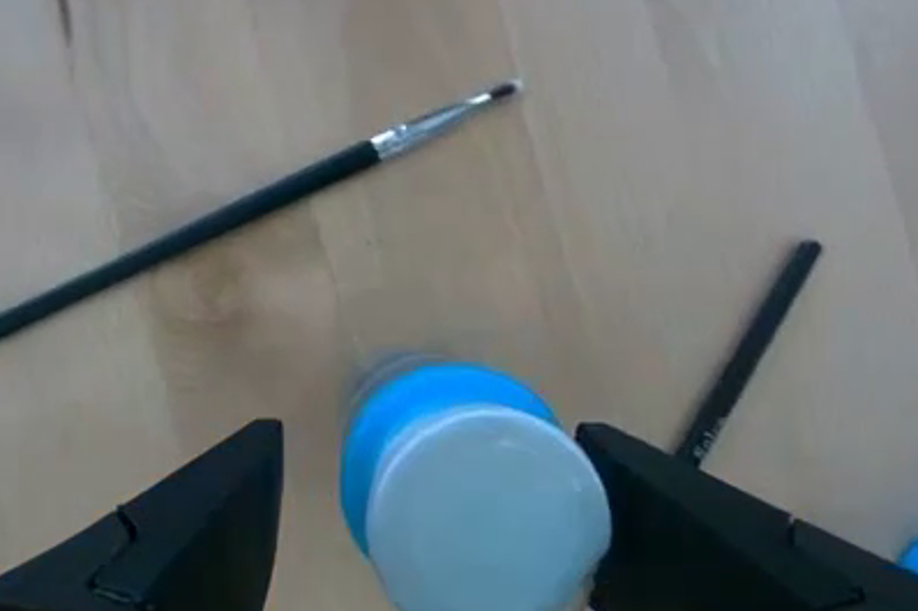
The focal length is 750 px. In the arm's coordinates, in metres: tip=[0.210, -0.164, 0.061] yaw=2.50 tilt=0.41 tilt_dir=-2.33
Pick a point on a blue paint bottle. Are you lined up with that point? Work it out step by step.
Blue paint bottle: pixel (471, 506)
Spot straight below the gripper: (426, 453)
Offset right in the picture ≈ 0.002 m
Offset up in the picture ≈ -0.002 m
Picture right, in the arm's axes = (cos(yaw), sin(yaw)) = (cos(2.50), sin(2.50)) = (-0.801, 0.598)
Picture up, in the arm's axes = (-sin(yaw), cos(yaw)) = (-0.598, -0.801)
Move = offset right × picture right + offset up × picture up = 0.002 × (-0.801, 0.598) + (-0.002) × (-0.598, -0.801) = (0.000, 0.003) m
Target = tip + move = (0.210, -0.164) + (0.000, 0.003) = (0.210, -0.161) m
Length of the move = √(0.000² + 0.003²) = 0.003 m
Lined up (within 0.02 m)? 0.003 < 0.02, so yes
